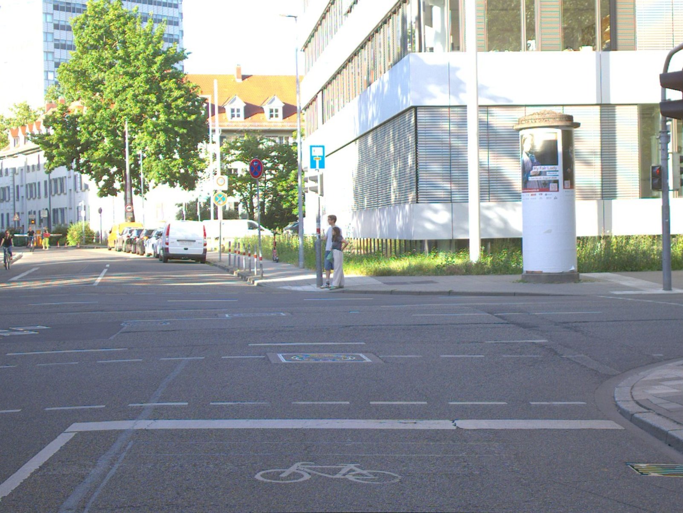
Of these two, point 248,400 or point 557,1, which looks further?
point 557,1

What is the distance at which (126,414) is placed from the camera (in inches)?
481

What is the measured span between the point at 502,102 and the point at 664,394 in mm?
34232

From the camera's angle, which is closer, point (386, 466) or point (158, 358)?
point (386, 466)

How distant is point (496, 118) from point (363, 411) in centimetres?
3563

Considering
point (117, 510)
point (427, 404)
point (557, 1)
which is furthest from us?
point (557, 1)

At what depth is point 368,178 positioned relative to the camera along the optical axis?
65.0 metres

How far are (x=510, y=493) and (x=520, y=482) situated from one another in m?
0.41

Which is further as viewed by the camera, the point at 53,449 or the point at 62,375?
the point at 62,375

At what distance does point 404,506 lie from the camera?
8327 millimetres

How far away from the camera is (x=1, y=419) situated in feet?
40.0

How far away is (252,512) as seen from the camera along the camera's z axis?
7939 millimetres

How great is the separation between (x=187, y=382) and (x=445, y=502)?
20.7ft

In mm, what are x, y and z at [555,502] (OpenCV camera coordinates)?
(1226, 1401, 8381)

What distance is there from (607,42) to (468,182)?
8090mm

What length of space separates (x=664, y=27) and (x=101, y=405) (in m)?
38.0

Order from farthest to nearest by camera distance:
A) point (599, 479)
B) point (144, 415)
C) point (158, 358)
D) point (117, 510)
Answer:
point (158, 358), point (144, 415), point (599, 479), point (117, 510)

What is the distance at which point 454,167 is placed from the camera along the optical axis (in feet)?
154

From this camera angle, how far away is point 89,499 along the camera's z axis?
842 cm

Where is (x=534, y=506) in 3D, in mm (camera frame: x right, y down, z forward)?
(1091, 1403, 8264)

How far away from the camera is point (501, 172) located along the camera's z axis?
1859 inches

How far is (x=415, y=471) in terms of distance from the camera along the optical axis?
31.0ft

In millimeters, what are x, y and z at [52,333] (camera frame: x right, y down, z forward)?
(-4248, 1124, 21584)
